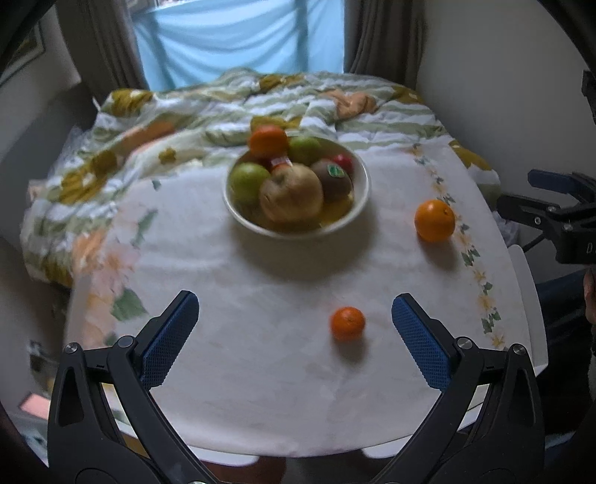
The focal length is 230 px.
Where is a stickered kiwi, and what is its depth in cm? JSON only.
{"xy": [333, 179], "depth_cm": 27.7}
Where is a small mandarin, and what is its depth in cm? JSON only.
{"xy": [346, 323], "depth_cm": 19.8}
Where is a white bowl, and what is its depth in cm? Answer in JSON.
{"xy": [360, 209], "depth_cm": 26.4}
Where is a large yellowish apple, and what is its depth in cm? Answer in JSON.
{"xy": [291, 194], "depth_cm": 23.4}
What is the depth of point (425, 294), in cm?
23.4
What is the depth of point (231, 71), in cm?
103.9
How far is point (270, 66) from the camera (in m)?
1.196
